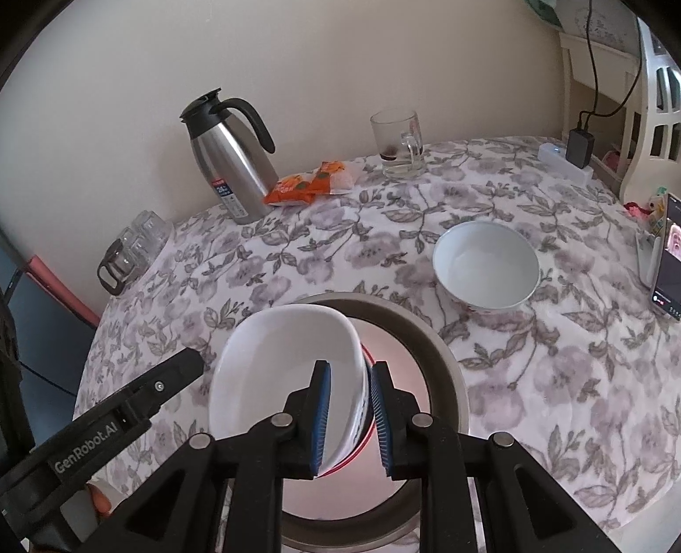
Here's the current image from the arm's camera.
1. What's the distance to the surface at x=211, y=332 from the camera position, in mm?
Depth: 375 mm.
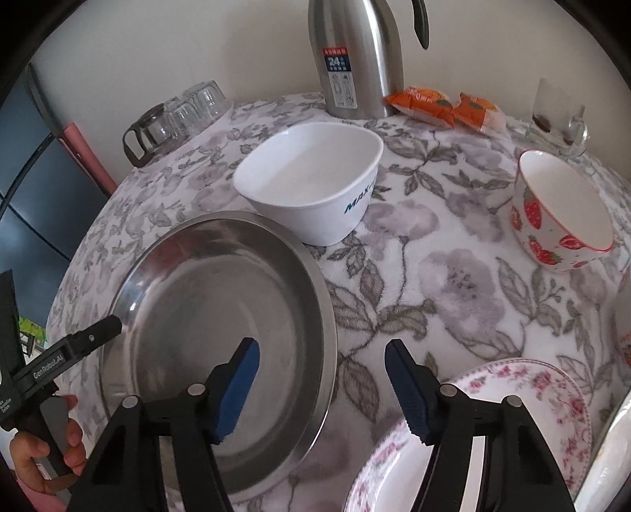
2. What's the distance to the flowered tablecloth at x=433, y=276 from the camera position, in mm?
Depth: 167 mm.
